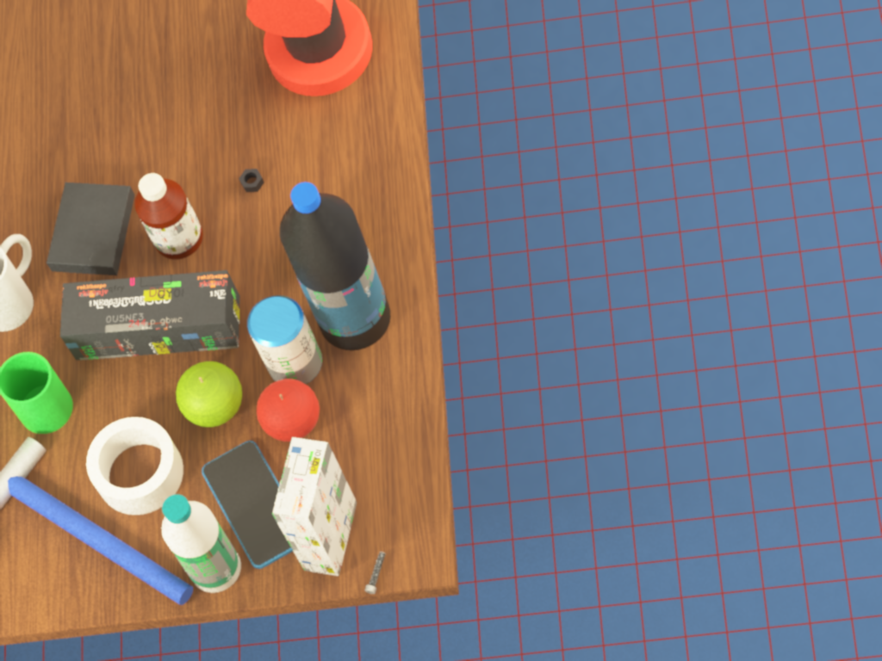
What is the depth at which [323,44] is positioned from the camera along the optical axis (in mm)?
3144

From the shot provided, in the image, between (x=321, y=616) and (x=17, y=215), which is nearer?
(x=17, y=215)

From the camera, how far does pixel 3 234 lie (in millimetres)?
3178

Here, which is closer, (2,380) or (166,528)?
(166,528)

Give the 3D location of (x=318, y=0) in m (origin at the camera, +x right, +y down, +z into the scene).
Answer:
(-0.145, -0.391, 3.015)

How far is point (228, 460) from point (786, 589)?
37.98 inches

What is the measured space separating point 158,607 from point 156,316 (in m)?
0.35

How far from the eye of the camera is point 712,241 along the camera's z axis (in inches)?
150.74

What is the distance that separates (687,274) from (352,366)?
0.92 m

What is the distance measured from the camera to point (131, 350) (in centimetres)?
306.2

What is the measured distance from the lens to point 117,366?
3074 millimetres

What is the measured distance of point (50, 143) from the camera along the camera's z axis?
322.6cm

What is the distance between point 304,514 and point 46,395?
40.3cm

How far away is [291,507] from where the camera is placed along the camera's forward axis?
2762 mm

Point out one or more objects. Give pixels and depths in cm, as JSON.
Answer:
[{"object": "box", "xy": [150, 315], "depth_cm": 301.6}, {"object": "bolt", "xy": [375, 574], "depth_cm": 289.9}]

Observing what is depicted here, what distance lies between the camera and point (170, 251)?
3.11 metres

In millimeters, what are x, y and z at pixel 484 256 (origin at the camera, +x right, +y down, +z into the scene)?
(66, -113, 3875)
